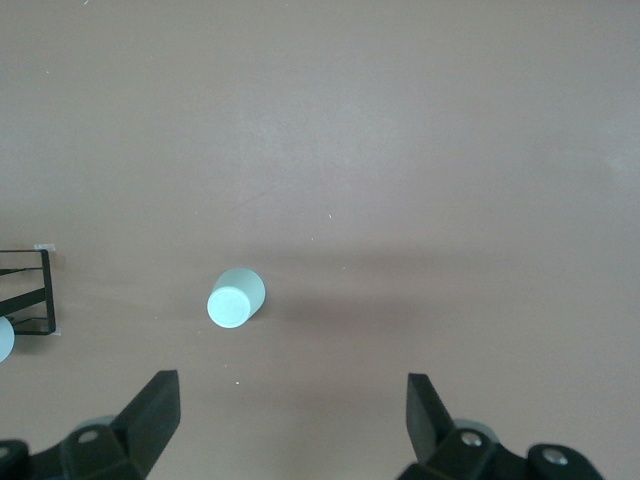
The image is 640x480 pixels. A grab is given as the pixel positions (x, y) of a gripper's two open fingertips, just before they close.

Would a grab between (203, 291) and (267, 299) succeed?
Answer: Yes

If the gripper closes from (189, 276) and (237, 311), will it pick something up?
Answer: No

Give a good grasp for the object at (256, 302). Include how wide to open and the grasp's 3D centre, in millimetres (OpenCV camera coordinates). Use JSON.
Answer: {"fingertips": [[212, 279], [258, 316]], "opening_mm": 80, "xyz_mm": [-120, 78, 532]}

